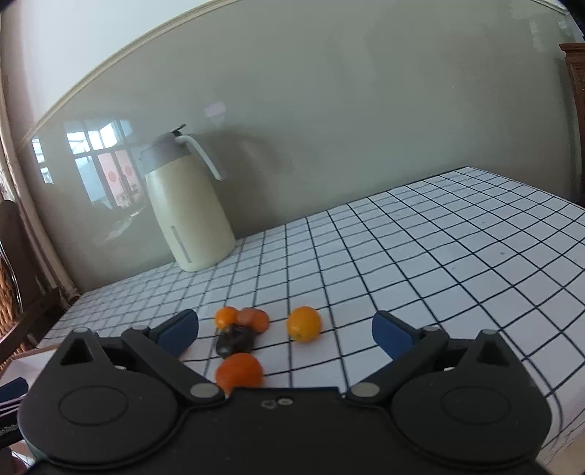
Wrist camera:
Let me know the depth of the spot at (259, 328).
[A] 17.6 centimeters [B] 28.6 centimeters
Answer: [B]
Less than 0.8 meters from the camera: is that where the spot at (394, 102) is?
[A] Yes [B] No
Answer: [A]
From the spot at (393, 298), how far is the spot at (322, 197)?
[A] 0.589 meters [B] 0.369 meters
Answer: [B]
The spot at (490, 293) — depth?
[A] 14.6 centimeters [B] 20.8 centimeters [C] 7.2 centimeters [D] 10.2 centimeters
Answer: [B]
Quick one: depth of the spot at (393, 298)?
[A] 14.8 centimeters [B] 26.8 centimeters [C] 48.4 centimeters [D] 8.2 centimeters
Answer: [B]
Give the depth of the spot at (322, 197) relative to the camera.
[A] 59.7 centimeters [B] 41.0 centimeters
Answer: [A]
